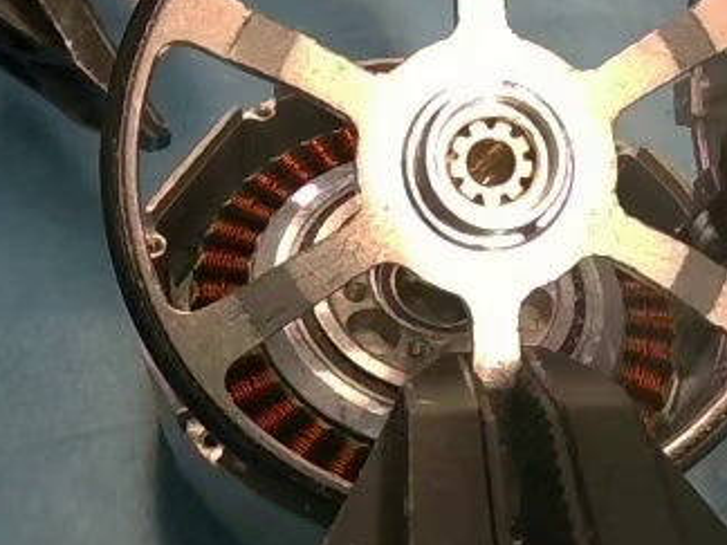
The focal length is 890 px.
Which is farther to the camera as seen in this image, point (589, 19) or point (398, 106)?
point (589, 19)

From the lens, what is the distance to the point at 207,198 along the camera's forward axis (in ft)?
0.494

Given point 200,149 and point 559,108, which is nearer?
point 559,108

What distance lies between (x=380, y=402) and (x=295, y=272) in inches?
1.10

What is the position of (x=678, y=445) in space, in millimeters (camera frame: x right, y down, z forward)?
(37, 21, 103)

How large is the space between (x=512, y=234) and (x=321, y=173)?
6.3cm

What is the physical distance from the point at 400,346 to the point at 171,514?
57mm

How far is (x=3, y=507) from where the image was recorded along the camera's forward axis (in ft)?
0.486

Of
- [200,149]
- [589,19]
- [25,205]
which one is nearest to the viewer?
[200,149]

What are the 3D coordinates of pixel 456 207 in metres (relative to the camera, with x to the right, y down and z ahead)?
(0.010, -0.007, 0.097)

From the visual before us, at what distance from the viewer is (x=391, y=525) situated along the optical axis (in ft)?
0.236

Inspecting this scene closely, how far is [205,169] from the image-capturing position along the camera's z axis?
0.149m

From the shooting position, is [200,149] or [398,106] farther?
[200,149]

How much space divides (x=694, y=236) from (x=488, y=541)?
0.084 meters

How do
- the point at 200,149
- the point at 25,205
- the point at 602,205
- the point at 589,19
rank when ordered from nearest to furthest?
1. the point at 602,205
2. the point at 200,149
3. the point at 25,205
4. the point at 589,19

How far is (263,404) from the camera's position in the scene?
0.108 meters

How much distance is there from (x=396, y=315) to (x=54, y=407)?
2.95 inches

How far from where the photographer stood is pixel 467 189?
0.098m

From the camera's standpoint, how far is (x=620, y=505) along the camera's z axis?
0.226 feet

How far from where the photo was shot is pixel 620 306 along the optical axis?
0.400 ft

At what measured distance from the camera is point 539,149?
0.321 feet

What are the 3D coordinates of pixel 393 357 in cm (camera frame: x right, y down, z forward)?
(0.4, 1.1, 11.9)
